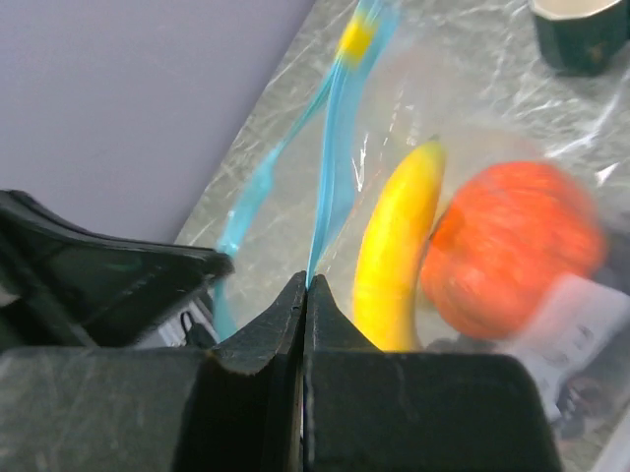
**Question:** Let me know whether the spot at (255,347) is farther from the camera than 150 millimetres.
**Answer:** no

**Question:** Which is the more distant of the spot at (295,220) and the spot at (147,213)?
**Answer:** spot at (147,213)

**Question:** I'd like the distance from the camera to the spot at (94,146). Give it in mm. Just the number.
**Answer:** 565

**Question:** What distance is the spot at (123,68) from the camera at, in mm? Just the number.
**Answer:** 538

